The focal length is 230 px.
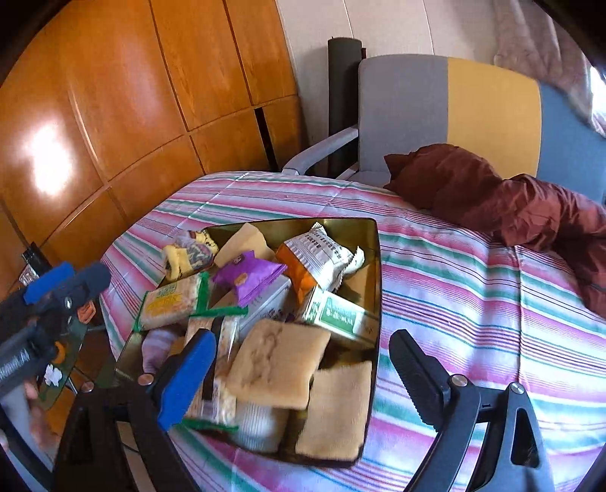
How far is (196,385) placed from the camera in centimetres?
8.4

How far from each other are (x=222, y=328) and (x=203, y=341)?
3.48 inches

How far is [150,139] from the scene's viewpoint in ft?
2.099

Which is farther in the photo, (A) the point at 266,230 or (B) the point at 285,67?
(B) the point at 285,67

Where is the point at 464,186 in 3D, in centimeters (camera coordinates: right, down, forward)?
(24.0, -11.7, 26.8)

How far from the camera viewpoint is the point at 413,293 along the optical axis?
252 millimetres

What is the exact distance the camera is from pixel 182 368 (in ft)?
0.253

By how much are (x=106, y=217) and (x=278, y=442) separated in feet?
2.873

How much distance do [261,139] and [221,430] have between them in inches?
48.27

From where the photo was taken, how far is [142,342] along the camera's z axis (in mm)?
239

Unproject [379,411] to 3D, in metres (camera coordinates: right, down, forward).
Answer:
(0.070, 0.132, 0.172)

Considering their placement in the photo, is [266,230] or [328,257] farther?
[266,230]

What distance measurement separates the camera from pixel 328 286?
0.721ft

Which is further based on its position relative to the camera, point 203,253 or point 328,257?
point 203,253

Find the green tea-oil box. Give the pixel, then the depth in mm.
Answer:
(338, 312), 190 mm

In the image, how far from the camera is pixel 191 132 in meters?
0.767

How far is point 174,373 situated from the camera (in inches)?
2.84

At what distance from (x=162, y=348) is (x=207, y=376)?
0.103 metres

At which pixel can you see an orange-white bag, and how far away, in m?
[318,257], 0.233 m
